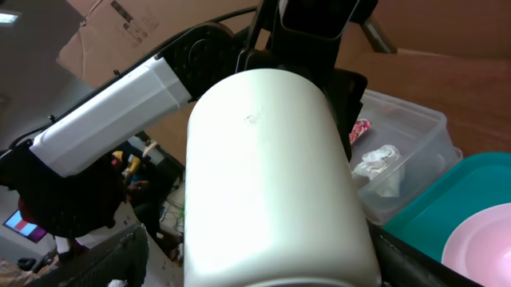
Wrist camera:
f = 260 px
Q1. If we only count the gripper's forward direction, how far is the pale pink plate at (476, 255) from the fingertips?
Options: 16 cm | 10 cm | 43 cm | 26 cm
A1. 16 cm

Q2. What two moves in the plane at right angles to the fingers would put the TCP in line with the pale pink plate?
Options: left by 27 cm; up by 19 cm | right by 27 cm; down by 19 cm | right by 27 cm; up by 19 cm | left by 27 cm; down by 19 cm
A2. right by 27 cm; down by 19 cm

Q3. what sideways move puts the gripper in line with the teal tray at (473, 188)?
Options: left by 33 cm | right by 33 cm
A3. right by 33 cm

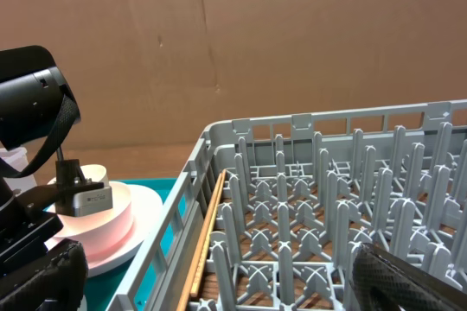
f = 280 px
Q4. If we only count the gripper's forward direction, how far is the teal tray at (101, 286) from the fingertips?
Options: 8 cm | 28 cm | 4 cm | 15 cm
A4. 15 cm

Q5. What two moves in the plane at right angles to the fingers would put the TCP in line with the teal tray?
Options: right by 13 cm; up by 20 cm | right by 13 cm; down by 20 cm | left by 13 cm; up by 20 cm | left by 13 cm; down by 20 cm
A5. left by 13 cm; down by 20 cm

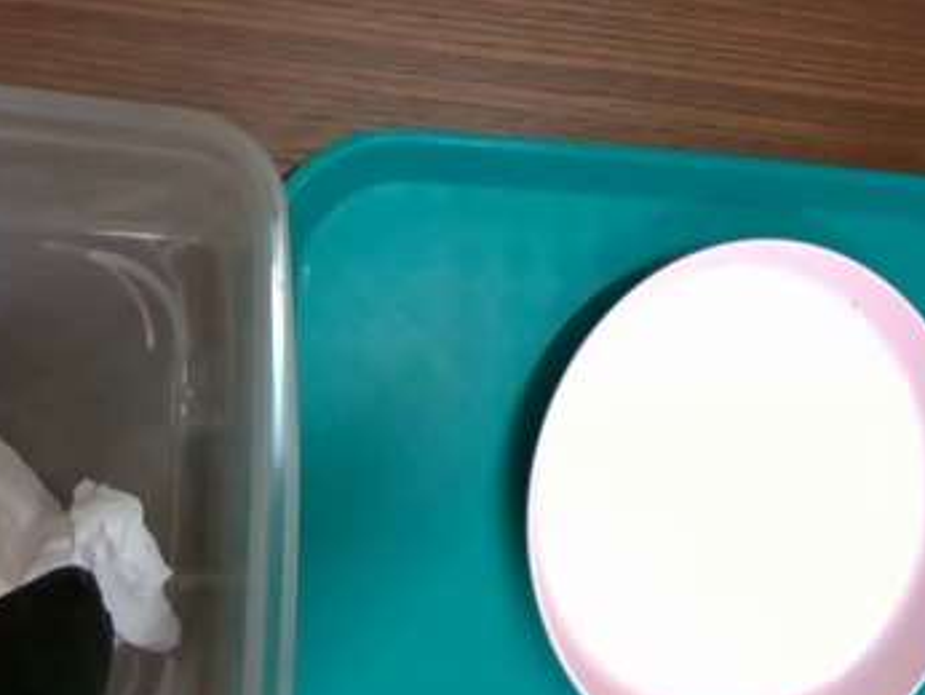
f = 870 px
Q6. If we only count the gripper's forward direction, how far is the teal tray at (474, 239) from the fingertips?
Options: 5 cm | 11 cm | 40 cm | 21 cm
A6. 21 cm

